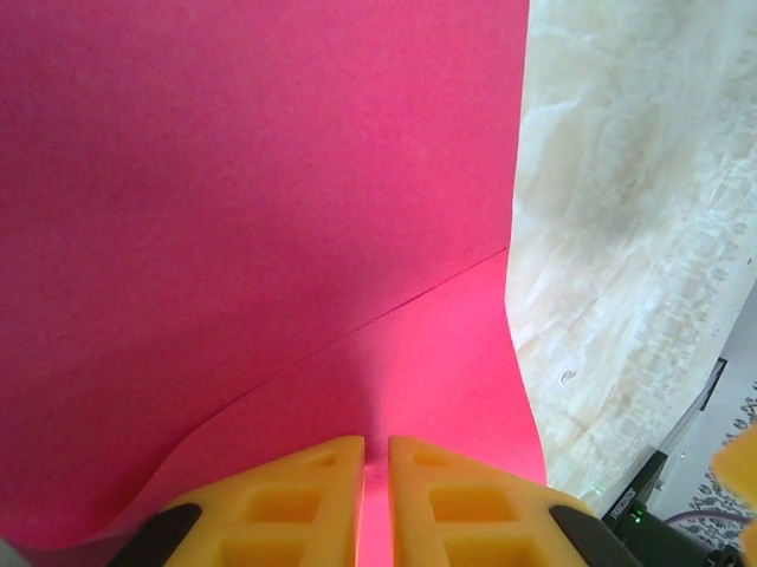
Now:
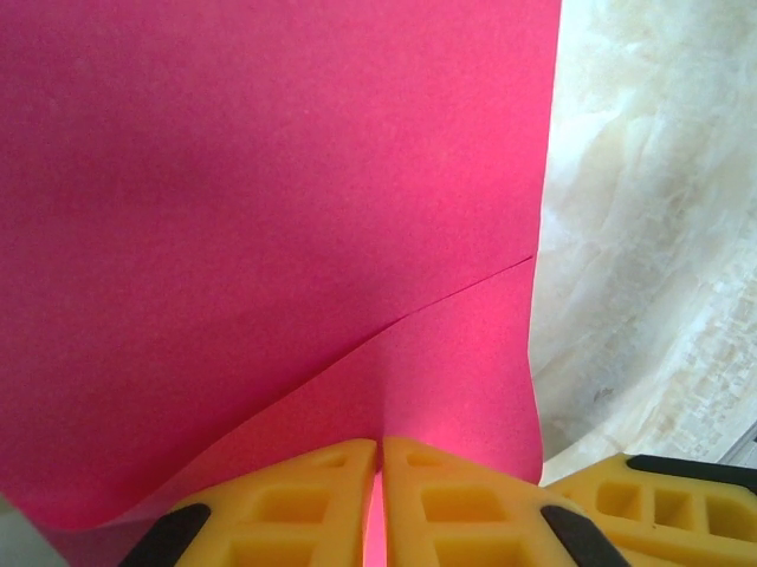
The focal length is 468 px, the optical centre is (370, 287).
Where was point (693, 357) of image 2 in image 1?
[646, 335]
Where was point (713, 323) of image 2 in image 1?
[663, 302]
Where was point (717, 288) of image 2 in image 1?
[667, 269]
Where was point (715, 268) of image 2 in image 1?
[664, 251]
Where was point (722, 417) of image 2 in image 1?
[671, 390]
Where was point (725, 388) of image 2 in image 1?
[674, 362]
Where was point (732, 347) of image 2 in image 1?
[680, 324]
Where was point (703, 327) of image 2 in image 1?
[654, 307]
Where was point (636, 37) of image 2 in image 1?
[592, 28]
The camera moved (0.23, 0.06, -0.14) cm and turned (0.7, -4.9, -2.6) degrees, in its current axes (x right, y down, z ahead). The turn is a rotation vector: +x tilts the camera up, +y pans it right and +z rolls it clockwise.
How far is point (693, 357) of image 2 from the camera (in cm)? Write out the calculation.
Match in image 1: (646, 335)
Lens distortion: small
With the camera's turn undone = (646, 335) rotated by (-0.7, 4.9, 2.6) degrees = (701, 358)
Parallax in x = 701 - 693 = 8 px, too small to triangulate
Estimated depth ≈ 22.2 cm
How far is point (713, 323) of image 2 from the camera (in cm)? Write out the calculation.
Match in image 1: (663, 302)
Lens distortion: small
With the camera's turn undone = (663, 302) rotated by (-0.7, 4.9, 2.6) degrees = (721, 324)
Parallax in x = 721 - 713 = 8 px, too small to triangulate
Estimated depth ≈ 21.8 cm
